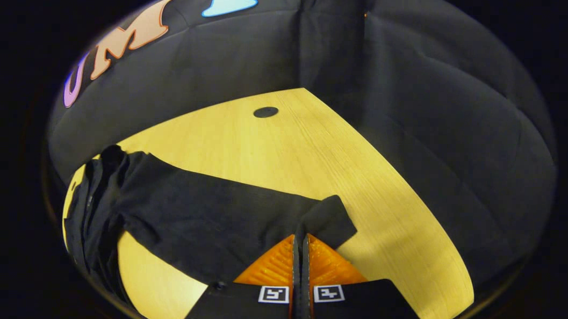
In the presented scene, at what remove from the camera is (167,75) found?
1.348 feet

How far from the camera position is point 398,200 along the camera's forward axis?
0.162 m

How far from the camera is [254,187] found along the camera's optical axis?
0.204 metres

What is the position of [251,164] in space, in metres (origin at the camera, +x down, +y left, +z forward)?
(0.006, 0.044, 0.239)

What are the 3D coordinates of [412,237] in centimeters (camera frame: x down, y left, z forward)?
(8.1, -12.5, 12.2)

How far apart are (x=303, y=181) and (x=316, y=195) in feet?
0.091

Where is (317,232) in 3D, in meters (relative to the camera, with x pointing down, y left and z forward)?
(0.072, -0.029, 0.142)

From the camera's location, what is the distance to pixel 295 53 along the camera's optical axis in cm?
49.1

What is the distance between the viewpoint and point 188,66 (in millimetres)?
422

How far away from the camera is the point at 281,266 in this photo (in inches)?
3.46

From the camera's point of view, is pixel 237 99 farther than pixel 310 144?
Yes

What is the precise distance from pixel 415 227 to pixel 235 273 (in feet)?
0.596

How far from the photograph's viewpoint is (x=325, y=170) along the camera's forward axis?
0.215 m

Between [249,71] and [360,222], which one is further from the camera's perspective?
[249,71]

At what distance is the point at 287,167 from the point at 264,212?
0.077 meters

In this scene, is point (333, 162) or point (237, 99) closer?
point (333, 162)

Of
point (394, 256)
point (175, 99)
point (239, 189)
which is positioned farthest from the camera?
point (175, 99)

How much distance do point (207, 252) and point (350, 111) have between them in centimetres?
79.7

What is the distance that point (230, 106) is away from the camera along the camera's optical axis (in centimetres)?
44.0

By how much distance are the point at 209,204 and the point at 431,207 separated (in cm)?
80.8

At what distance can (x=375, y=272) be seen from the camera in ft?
0.343

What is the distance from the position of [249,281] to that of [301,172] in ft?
0.527

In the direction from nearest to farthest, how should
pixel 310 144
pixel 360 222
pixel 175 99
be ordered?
pixel 360 222, pixel 310 144, pixel 175 99
